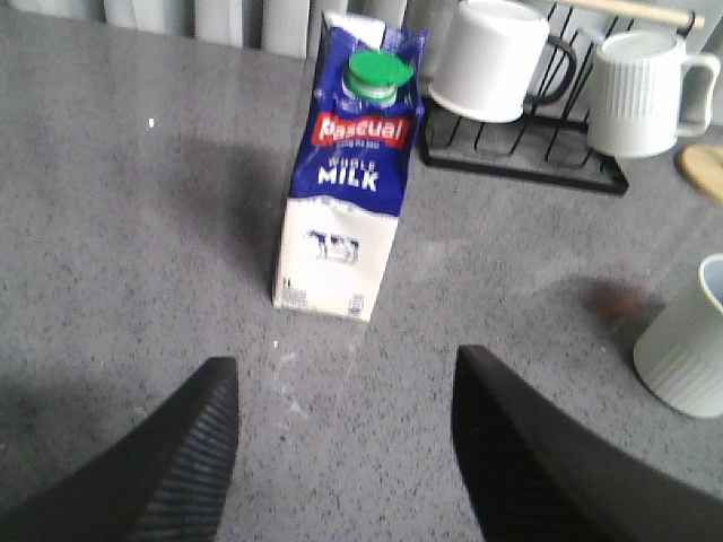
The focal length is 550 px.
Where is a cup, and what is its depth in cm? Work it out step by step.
Pixel: (495, 40)
Opposite edges: (443, 44), (569, 85)
Span in the image = √((569 − 443)² + (85 − 44)²) = 133 px
Actual span ≈ 12.6 cm
Depth = focal length × actual span / span in the image = 550 × 12.6 / 133 = 52.1 cm
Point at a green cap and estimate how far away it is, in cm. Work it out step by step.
Pixel: (375, 73)
Opposite edges: (347, 69), (405, 81)
Span in the image = √((405 − 347)² + (81 − 69)²) = 59 px
Actual span ≈ 3.2 cm
Depth = focal length × actual span / span in the image = 550 × 3.2 / 59 = 29.8 cm
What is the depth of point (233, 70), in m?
0.659
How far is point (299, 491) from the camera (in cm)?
32.4
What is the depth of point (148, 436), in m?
0.084
